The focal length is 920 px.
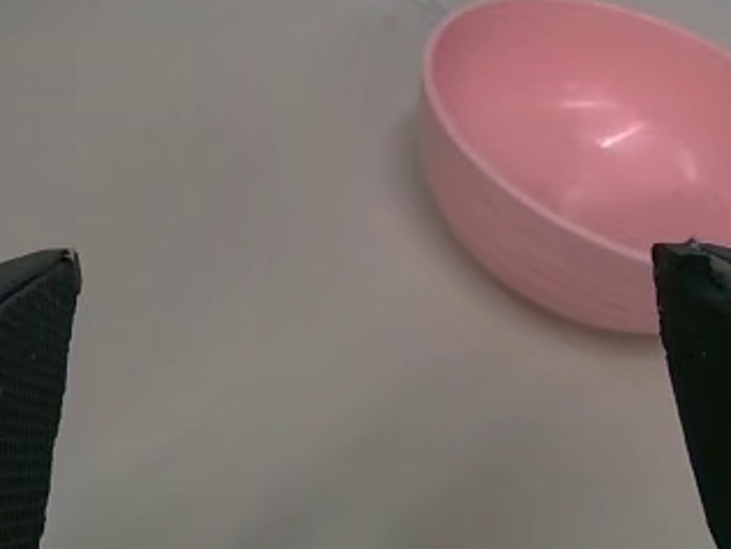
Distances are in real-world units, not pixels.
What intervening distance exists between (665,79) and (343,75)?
112mm

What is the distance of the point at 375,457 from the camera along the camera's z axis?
229 mm

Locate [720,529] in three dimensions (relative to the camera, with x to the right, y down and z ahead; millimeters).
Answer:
(33, 23, 90)

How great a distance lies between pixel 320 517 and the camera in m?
0.214

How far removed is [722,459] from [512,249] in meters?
0.162

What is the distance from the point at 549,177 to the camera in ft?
1.034

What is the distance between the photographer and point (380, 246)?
28.0 cm

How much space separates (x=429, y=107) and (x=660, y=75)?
0.105 meters

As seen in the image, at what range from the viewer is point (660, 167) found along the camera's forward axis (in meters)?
0.318

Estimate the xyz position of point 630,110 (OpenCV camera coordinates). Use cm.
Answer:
(9.1, -5.7, 31.9)

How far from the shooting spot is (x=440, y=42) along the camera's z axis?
10.67 inches

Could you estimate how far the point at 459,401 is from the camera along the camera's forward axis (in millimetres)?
247

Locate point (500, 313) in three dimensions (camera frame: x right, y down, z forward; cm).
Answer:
(3.9, 1.1, 27.6)

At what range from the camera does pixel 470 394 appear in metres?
0.250

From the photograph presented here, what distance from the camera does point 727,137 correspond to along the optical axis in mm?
309

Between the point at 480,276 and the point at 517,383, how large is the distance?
0.129 ft

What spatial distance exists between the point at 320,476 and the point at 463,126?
0.407 feet
